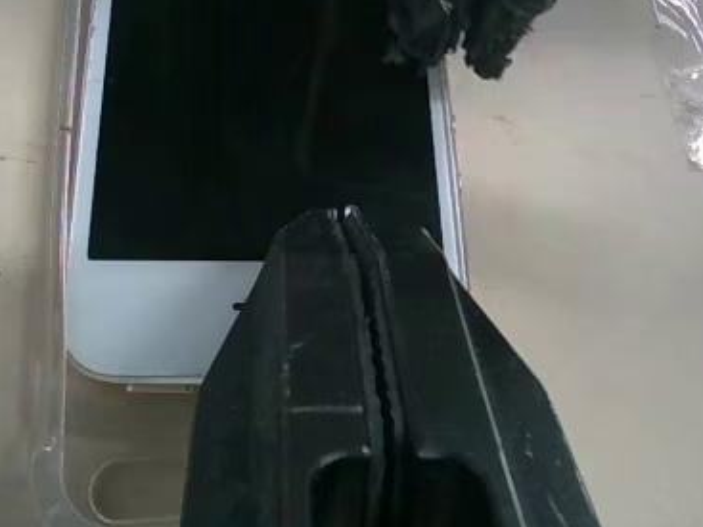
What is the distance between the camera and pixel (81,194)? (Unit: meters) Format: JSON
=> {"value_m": 0.104}
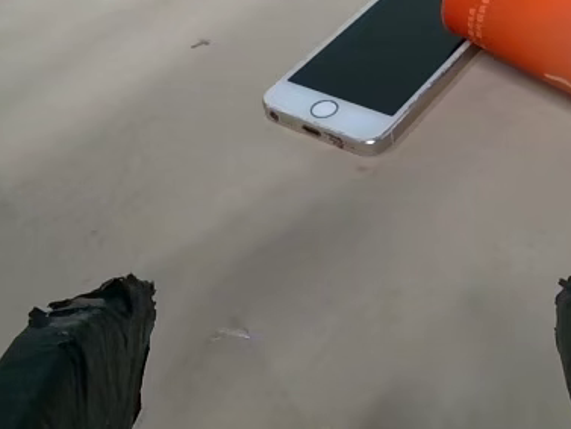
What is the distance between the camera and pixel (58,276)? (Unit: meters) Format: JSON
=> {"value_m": 0.195}
